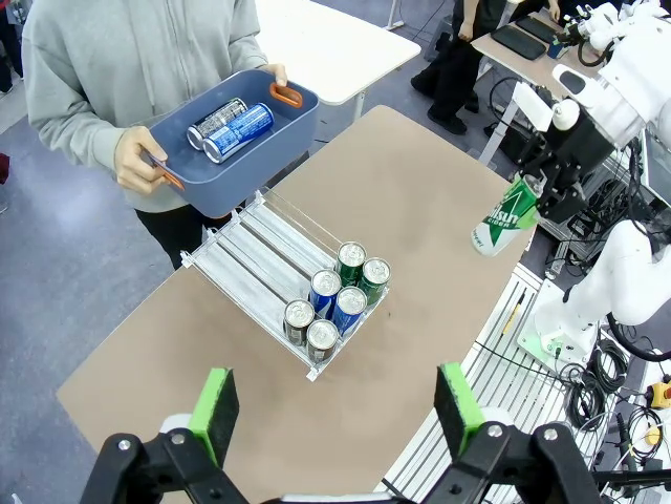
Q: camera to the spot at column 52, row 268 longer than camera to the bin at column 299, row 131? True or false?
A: true
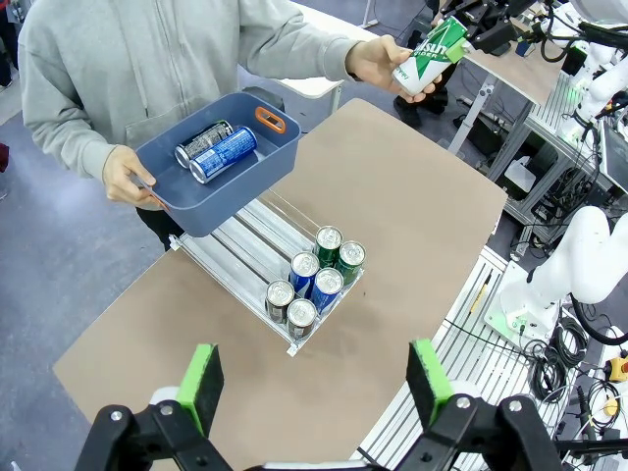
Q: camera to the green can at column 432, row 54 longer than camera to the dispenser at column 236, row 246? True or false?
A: false
